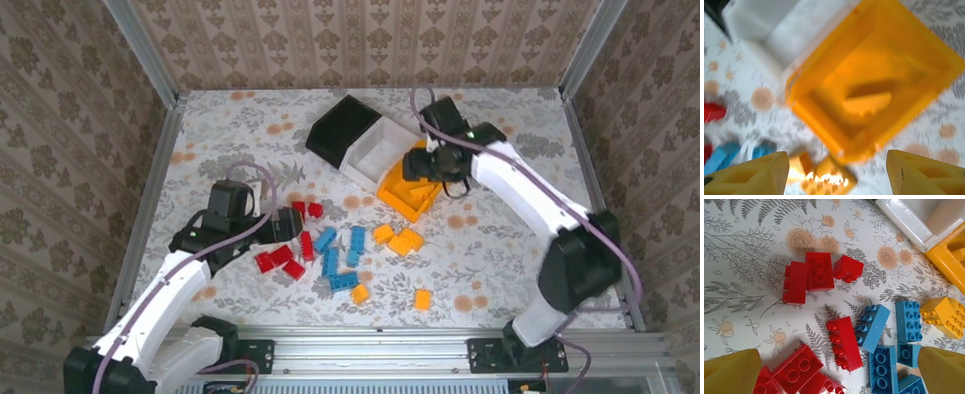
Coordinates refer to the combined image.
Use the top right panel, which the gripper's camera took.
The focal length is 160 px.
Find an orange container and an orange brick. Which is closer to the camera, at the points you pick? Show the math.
Orange container: at (822, 104), depth ≈ 25.0 cm
Orange brick: at (867, 102), depth ≈ 20.6 cm
Comparison: 20.6 < 25.0
Closer to the camera: orange brick
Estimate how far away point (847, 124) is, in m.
0.242
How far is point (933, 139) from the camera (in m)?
0.224
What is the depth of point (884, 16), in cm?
17.6
